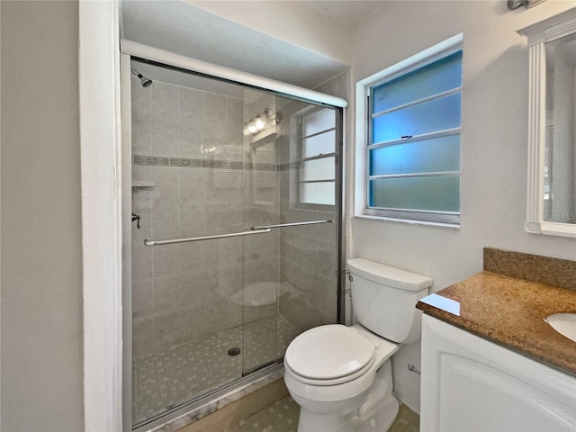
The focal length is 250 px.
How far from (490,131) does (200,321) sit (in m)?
2.24

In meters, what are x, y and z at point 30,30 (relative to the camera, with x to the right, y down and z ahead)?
(-0.31, -0.22, 0.30)

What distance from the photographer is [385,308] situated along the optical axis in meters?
1.36

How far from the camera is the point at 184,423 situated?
1312mm

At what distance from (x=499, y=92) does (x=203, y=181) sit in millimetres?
1826

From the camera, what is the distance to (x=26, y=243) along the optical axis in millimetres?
306

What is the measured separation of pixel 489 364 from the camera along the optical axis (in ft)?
2.23

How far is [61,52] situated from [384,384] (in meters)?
1.84

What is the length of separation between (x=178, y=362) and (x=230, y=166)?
1461mm

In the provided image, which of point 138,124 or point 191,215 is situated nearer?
point 138,124

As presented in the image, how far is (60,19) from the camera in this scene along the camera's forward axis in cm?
31

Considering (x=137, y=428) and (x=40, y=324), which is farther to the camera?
(x=137, y=428)

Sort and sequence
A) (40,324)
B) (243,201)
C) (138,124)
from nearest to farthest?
(40,324), (138,124), (243,201)

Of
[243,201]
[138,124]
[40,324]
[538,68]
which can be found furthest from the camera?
[243,201]

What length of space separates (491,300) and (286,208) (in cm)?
130

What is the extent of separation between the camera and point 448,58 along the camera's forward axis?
4.43 ft

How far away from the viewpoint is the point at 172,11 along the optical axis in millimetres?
1204

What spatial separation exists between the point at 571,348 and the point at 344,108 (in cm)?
165

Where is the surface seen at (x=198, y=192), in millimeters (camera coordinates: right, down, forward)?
(-707, -188, 1997)

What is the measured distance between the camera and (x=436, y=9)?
1264 mm

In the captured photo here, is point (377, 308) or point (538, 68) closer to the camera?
point (538, 68)

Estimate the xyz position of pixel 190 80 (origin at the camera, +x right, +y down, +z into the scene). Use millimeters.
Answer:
(-585, -812, 1516)

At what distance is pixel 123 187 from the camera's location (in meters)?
1.15
